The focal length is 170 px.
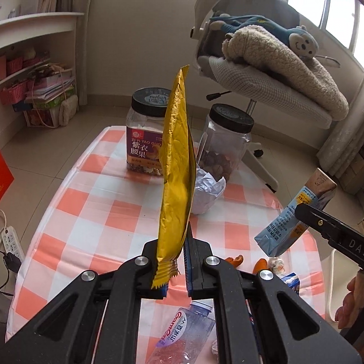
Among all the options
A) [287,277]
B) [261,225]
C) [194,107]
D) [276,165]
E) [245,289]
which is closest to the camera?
[245,289]

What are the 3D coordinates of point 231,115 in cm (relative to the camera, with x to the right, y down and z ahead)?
(9.7, -13.2, 31.4)

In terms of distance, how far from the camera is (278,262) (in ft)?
0.84

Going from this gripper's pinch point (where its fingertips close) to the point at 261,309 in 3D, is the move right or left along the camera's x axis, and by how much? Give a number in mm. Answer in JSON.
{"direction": "right", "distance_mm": 36}

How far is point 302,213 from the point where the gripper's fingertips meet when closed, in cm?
13.6

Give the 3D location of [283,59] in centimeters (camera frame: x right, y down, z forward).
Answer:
(25.8, -31.2, 29.6)

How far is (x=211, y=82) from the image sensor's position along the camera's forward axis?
102.1 centimetres

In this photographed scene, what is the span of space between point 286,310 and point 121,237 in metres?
0.27

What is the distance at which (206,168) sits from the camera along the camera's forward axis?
0.39 meters

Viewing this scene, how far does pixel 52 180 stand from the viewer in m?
0.62

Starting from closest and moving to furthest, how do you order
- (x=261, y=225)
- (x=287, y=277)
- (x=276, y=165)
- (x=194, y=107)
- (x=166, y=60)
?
(x=287, y=277) → (x=261, y=225) → (x=166, y=60) → (x=276, y=165) → (x=194, y=107)

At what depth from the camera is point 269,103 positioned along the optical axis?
1.205 ft

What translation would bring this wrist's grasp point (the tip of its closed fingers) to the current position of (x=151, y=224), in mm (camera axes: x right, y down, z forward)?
(-51, 39, 171)

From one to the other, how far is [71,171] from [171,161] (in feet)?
1.21

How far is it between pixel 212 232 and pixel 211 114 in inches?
8.95

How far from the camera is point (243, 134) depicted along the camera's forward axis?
1.036 ft

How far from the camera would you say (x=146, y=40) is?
0.80 m

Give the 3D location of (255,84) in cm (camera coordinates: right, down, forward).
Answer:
(17.0, -22.4, 32.8)

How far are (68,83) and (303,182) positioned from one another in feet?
5.54

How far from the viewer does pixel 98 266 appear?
0.23m

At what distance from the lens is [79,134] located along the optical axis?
86.7 centimetres

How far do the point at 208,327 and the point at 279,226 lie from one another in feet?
0.54

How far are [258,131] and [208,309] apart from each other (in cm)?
132.3

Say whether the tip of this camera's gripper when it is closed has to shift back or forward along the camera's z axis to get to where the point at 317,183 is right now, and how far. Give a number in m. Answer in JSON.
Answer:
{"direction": "forward", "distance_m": 0.030}

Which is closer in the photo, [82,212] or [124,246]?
[124,246]

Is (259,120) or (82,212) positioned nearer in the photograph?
(82,212)
